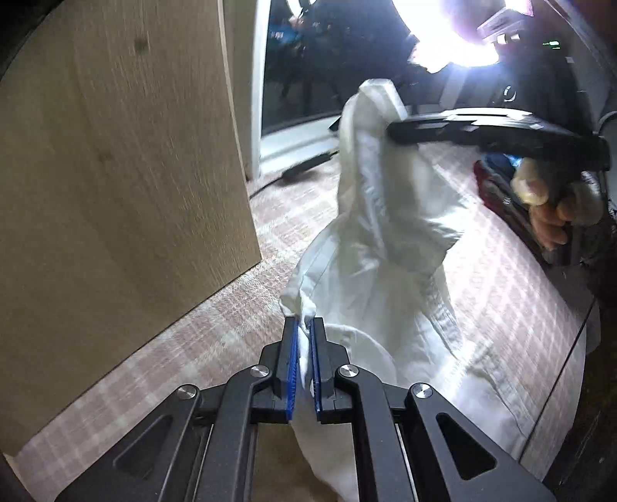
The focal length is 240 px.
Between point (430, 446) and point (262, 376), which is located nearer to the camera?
point (430, 446)

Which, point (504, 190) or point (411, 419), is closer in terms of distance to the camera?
point (411, 419)

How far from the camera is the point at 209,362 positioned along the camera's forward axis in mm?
168

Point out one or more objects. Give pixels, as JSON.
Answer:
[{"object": "pink plaid bed cover", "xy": [501, 270]}, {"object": "light wooden panel", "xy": [115, 173]}, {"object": "white garment", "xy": [381, 239]}]

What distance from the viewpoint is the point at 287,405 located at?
0.206ft

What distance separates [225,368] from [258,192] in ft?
0.635

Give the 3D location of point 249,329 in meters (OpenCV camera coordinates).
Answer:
(-0.046, 0.058, 0.188)

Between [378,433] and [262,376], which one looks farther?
[262,376]

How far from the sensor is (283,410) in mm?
61

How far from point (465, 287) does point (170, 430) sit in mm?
290

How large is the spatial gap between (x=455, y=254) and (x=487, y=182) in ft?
0.675

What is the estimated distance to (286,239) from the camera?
23.9cm

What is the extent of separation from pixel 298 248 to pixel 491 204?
36.7cm

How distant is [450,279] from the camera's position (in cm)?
23.4

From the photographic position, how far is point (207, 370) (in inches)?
6.47

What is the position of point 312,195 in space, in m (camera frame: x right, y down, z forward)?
(0.008, -0.077, 0.276)

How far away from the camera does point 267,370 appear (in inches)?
2.92

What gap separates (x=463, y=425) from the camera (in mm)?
42
